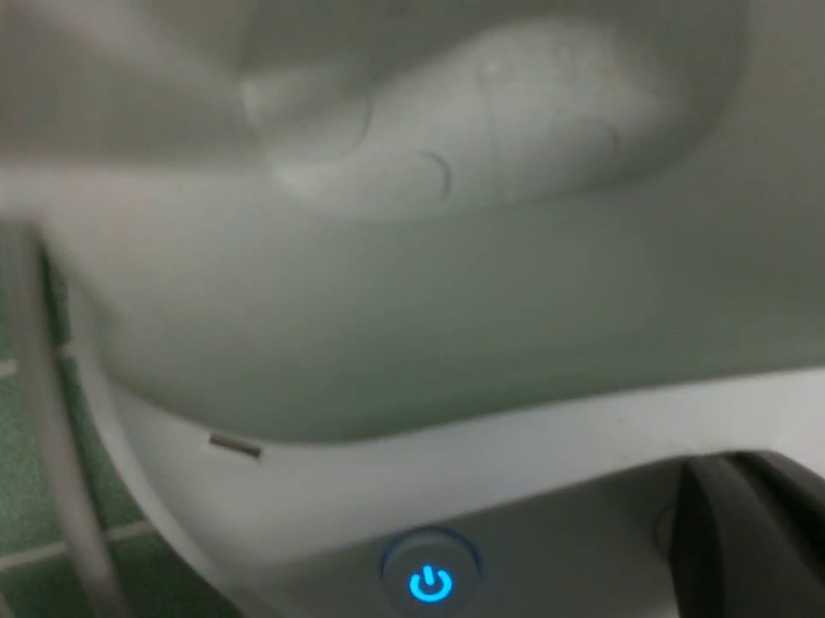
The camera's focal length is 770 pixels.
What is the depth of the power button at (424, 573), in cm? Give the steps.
Actual size ≈ 1.6 cm
Endpoints: (381, 573), (479, 573)
Apparent size = 479 - 381 = 98 px
Depth = focal length · actual size / apparent size = 770 · 1.6 / 98 = 12.6 cm
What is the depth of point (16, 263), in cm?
13.5
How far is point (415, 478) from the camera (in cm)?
11.9
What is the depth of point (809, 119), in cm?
8.2
